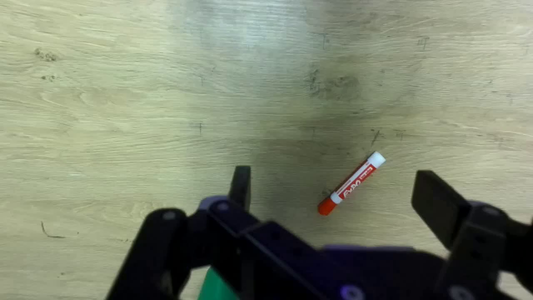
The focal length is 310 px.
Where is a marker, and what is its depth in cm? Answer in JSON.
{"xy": [352, 183], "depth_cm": 43.6}
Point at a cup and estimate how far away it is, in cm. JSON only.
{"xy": [216, 287], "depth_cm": 44.3}
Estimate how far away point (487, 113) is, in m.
0.411
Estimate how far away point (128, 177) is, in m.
0.433
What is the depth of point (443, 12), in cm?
36.6
